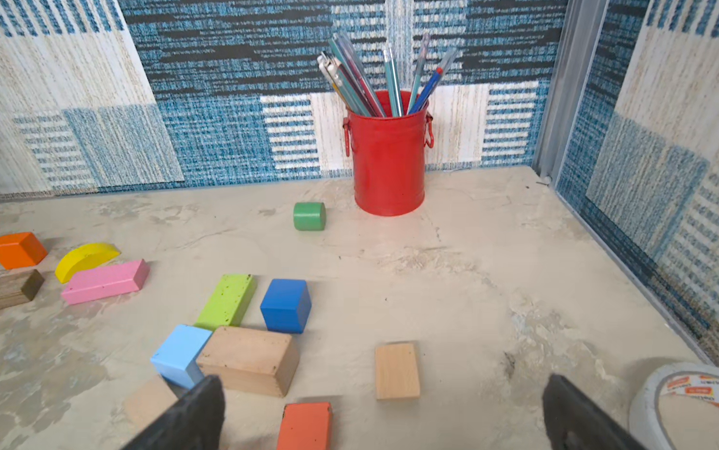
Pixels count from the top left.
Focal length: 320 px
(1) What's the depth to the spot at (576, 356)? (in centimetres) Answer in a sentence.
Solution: From where the picture was taken, the spot at (576, 356) is about 24.1 cm away.
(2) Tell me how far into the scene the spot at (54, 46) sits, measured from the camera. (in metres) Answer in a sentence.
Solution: Measured from the camera, the spot at (54, 46) is 0.433 m away.
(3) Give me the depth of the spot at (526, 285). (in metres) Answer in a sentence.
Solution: The distance from the camera to the spot at (526, 285) is 0.298 m.
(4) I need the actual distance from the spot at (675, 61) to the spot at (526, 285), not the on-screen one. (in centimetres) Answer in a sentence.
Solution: The segment joining the spot at (675, 61) and the spot at (526, 285) has a length of 23.9 cm.
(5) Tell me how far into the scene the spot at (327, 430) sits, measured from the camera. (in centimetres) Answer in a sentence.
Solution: Along the camera's viewing axis, the spot at (327, 430) is 20.4 cm out.
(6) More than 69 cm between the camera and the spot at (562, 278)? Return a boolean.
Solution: False
